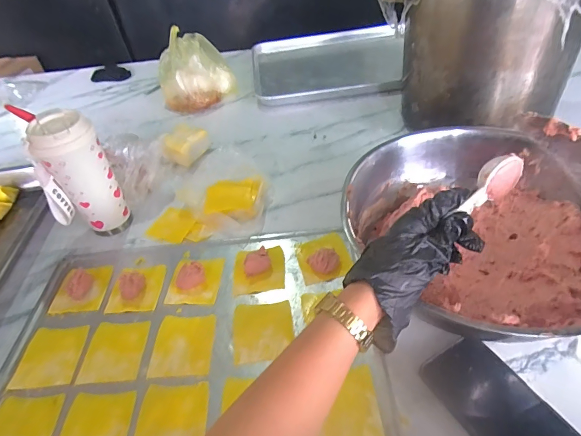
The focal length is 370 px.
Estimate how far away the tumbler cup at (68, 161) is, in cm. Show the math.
Edges: (6, 105), (125, 228)
Real span ≈ 27.0 cm
Span in pixels = √((125 − 6)² + (228 − 105)²) = 171 px
Depth = focal length × real span ÷ span in pixels = 370 × 27.0 ÷ 171 = 58.4 cm
